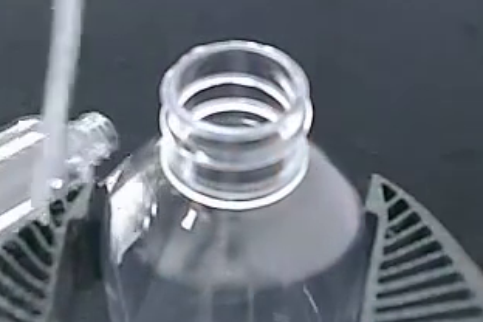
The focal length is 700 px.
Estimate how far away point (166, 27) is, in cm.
36.6
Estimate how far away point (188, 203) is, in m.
0.108
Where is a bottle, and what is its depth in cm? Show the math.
Pixel: (231, 254)
Endpoints: (104, 248), (358, 248)
Size in the image = 358 - 104 = 254 px
True size ≈ 4.1 cm
Depth = focal length * true size / size in the image = 700 * 4.1 / 254 = 11.3 cm
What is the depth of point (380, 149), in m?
0.312
